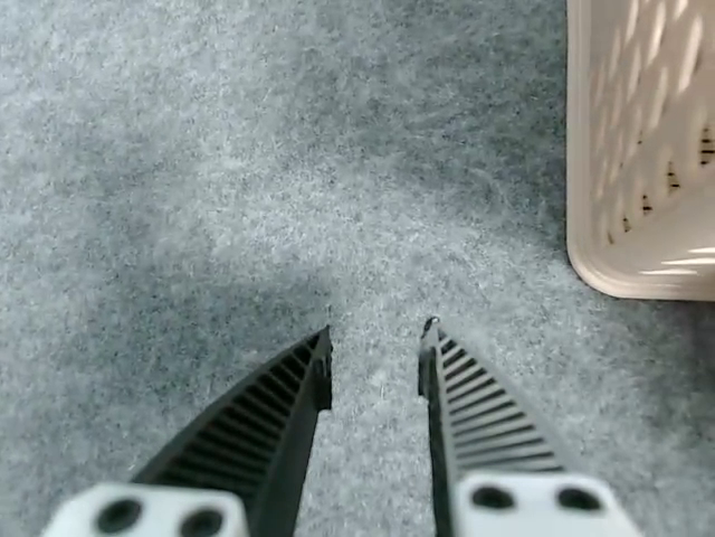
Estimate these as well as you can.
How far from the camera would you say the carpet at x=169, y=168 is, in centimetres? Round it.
21 cm.
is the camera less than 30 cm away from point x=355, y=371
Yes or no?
Yes.
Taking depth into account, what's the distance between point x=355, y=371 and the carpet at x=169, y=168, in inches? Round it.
5 in.
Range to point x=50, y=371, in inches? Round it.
8 in.
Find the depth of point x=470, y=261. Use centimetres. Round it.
18 cm.
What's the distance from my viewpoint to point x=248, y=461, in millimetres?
89 mm.
